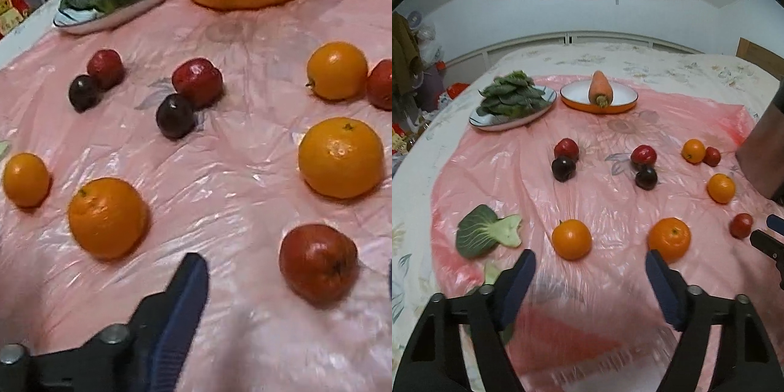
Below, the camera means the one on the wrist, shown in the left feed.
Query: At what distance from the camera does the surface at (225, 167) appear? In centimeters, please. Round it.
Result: Looks like 22 centimeters.
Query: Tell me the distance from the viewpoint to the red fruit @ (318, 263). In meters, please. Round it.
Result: Around 0.14 meters.
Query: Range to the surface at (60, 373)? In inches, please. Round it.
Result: The surface at (60, 373) sits about 3 inches away.
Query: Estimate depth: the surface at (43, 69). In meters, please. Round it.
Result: Roughly 0.37 meters from the viewpoint.
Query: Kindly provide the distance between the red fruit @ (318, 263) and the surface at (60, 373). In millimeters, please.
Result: 103 millimeters
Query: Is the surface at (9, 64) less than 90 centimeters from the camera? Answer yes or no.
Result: yes
